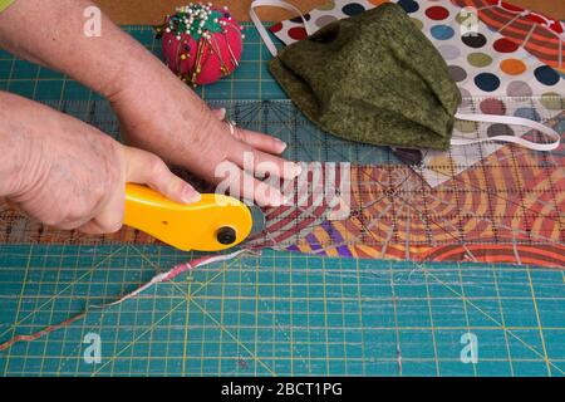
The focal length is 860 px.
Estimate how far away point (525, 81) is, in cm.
74.5
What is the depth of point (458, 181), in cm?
70.1
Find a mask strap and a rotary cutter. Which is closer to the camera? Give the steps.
Mask strap: pixel (510, 137), depth ≈ 71.6 cm
Rotary cutter: pixel (192, 220), depth ≈ 63.3 cm
Compare the depths: 63.3 < 71.6
Closer: rotary cutter
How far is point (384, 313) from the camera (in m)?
0.650
